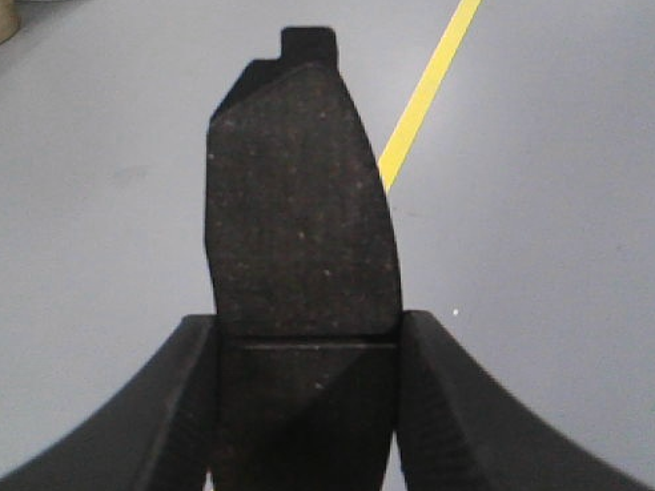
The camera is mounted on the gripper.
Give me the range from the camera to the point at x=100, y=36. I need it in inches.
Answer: 77.9 inches
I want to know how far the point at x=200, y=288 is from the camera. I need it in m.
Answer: 1.321 meters
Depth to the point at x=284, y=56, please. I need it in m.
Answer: 0.119 meters
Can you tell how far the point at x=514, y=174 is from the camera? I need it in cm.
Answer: 145.2 centimeters
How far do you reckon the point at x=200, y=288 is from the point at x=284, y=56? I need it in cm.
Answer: 123.3 centimeters
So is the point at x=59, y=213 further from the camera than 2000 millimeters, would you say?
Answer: No
